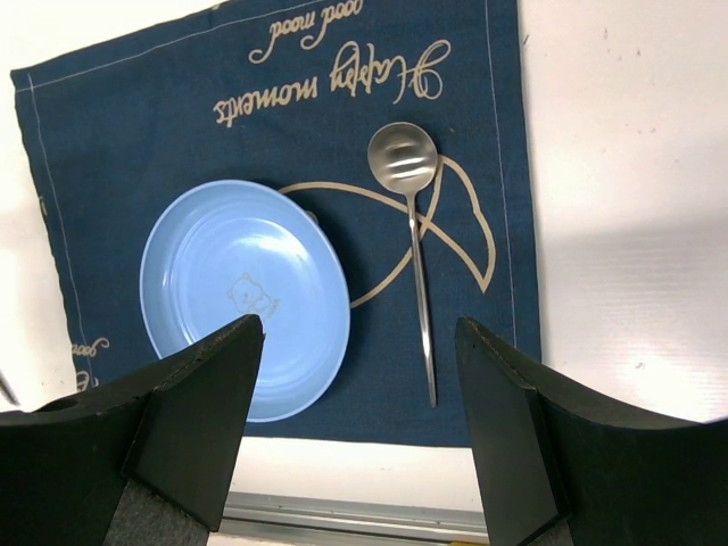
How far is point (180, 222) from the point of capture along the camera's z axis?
1.243 ft

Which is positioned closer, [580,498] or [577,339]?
[580,498]

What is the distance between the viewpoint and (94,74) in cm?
40.2

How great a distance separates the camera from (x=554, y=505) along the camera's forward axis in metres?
0.07

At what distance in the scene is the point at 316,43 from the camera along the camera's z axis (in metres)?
0.33

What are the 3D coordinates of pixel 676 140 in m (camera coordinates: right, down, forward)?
(0.185, -0.079, 0.270)

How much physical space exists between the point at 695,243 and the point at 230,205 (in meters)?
0.33

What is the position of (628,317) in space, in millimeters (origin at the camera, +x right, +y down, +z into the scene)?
(169, 32, 294)

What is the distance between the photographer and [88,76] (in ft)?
1.33

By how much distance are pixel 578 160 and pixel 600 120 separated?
0.091 ft

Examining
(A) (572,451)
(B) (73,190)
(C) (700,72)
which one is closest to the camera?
(A) (572,451)

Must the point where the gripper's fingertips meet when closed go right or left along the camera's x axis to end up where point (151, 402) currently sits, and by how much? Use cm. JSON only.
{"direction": "left", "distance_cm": 3.4}

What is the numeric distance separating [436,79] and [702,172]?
0.18 m

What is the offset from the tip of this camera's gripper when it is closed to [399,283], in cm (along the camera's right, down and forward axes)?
(2.5, -0.8, 19.0)

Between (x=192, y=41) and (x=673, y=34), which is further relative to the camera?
(x=192, y=41)

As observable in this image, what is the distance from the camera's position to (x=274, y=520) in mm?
421

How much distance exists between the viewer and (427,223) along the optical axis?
1.066 ft

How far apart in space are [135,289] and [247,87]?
220mm

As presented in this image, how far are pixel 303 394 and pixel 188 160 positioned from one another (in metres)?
0.22

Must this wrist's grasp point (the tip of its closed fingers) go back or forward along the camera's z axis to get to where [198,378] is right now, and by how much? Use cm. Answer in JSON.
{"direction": "back", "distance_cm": 5.1}

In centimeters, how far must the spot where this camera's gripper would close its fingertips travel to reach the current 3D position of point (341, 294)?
18.6

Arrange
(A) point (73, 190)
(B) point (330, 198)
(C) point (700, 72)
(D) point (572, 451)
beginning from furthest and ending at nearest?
(A) point (73, 190) > (B) point (330, 198) > (C) point (700, 72) > (D) point (572, 451)

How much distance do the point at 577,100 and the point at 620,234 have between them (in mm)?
91

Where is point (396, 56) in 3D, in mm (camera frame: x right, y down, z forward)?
(16, -151, 314)

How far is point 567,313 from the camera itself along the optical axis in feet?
1.00

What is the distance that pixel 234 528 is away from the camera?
1.431 feet

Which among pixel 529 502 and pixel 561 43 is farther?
pixel 561 43
